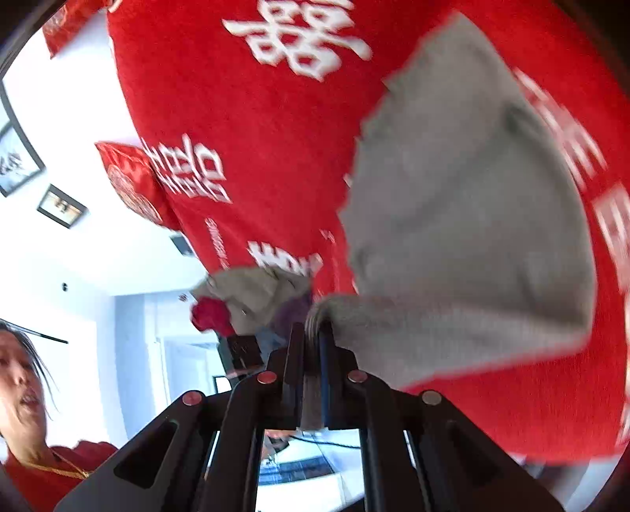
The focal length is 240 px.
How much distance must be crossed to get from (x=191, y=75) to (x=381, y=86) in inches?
11.93

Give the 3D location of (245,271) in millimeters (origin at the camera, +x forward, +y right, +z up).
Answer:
(968, -259, -18)

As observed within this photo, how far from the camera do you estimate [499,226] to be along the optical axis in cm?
14.4

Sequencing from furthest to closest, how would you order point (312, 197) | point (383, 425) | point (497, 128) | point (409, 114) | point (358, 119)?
point (312, 197) → point (358, 119) → point (409, 114) → point (497, 128) → point (383, 425)

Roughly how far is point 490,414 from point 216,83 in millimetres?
549

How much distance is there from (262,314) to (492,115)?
3.191 ft

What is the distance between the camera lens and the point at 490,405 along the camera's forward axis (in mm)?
143

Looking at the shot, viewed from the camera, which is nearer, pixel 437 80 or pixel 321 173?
pixel 437 80

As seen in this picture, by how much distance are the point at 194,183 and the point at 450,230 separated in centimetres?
55.2

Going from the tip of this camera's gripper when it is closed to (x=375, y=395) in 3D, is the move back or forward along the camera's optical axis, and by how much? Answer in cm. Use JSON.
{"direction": "back", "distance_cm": 6.1}

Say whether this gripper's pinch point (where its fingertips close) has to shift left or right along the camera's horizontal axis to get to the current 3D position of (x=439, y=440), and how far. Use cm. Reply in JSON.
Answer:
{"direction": "right", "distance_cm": 3.6}

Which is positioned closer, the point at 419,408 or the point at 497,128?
the point at 419,408

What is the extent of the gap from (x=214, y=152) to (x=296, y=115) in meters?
0.191

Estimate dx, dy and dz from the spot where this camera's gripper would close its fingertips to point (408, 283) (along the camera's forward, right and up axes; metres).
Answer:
(0.141, 0.115, 0.017)

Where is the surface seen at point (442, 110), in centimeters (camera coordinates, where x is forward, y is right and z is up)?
(17.7, 13.1, 15.4)

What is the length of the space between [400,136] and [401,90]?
2.50 inches

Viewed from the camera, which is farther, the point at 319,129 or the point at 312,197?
the point at 312,197

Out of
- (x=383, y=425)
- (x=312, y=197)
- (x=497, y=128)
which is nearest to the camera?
(x=383, y=425)

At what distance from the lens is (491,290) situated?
6.09 inches

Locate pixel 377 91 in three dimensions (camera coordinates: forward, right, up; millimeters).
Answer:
(280, 100, 257)

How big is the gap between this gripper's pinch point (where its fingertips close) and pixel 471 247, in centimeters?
15.5

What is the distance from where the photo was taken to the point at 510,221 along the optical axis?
0.133m

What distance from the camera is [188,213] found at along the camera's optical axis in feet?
2.202

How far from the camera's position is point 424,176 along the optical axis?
0.744ft

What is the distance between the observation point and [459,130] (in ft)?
0.541

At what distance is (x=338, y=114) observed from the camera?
32.9 centimetres

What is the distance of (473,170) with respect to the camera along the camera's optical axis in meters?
0.161
